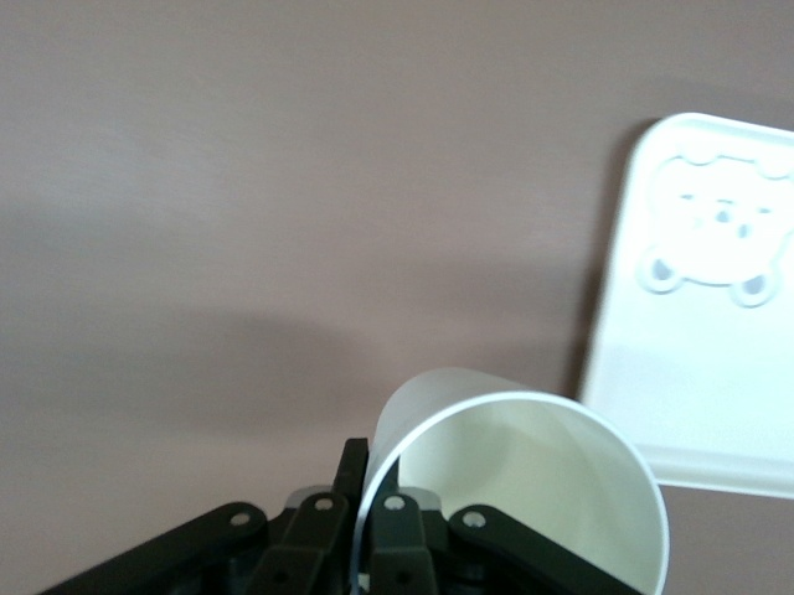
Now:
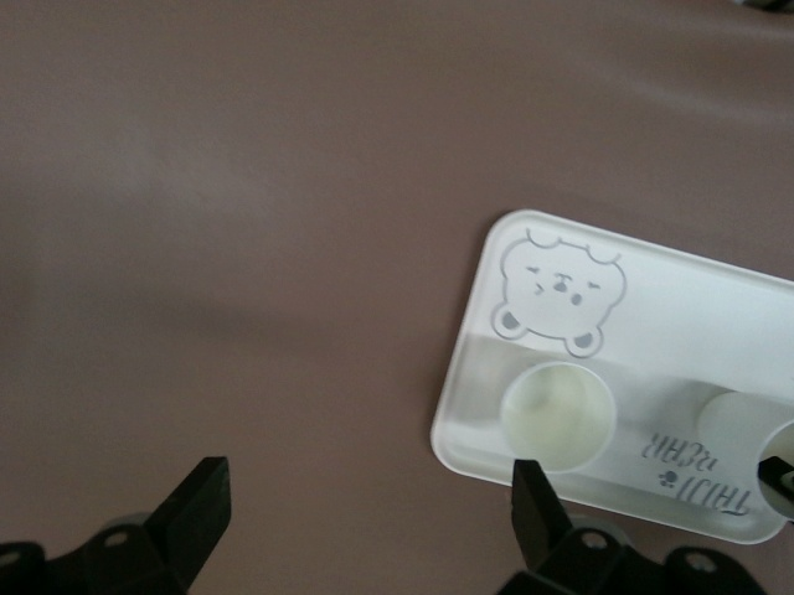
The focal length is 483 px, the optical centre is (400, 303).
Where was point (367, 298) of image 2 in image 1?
[473, 259]
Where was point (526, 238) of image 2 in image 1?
[677, 156]
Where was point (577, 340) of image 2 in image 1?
[747, 285]
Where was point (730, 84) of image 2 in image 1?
out of view
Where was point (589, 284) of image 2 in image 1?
[759, 209]
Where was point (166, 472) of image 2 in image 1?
hidden
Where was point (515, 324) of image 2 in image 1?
[668, 272]
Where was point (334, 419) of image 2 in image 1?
hidden
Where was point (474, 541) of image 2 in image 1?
hidden
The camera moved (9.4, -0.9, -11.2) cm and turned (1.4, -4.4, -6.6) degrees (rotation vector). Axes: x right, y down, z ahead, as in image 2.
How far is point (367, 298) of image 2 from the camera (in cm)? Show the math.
Same point in image 1: (473, 259)
Lens distortion: small
With the camera's turn undone = (473, 259) rotated by (-1.4, 4.4, 6.6) degrees = (515, 281)
Disparity in x = 515 − 367 = 148 px
Pixels from centre = 515 − 400 = 115 px
Depth = (focal length × move right − pixels from centre × move ahead) ÷ disparity = (483 × 9.4 − 115 × (-11.2)) ÷ 148 = (4540.2 − (-1288)) ÷ 148 = 5828.2 ÷ 148 = 39.4 cm
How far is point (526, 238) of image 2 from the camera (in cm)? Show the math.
Same point in image 1: (677, 156)
Lens distortion: small
With the camera's turn undone = (677, 156) rotated by (-1.4, 4.4, 6.6) degrees = (742, 198)
Disparity in x = 742 − 526 = 216 px
Pixels from centre = 742 − 400 = 342 px
Depth = (focal length × move right − pixels from centre × move ahead) ÷ disparity = (483 × 9.4 − 342 × (-11.2)) ÷ 216 = (4540.2 − (-3830.4)) ÷ 216 = 8370.6 ÷ 216 = 38.8 cm
